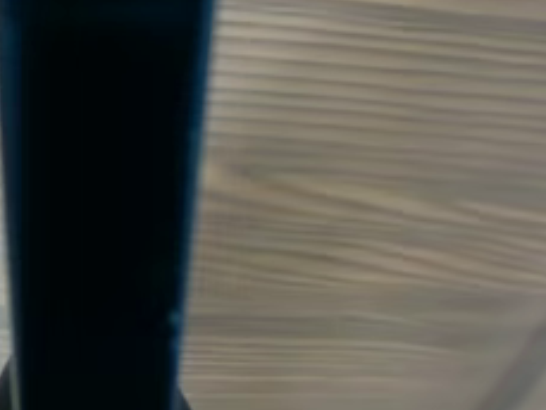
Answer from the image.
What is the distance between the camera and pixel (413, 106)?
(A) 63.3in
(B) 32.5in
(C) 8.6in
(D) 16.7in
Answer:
D
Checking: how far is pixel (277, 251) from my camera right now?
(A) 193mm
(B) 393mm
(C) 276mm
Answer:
B
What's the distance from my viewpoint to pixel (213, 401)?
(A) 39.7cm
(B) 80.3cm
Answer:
A
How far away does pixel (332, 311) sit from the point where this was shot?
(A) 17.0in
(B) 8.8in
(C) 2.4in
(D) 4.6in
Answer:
A
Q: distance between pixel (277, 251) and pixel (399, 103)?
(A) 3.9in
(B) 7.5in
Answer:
A
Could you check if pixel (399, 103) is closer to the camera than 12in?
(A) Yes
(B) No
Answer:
B
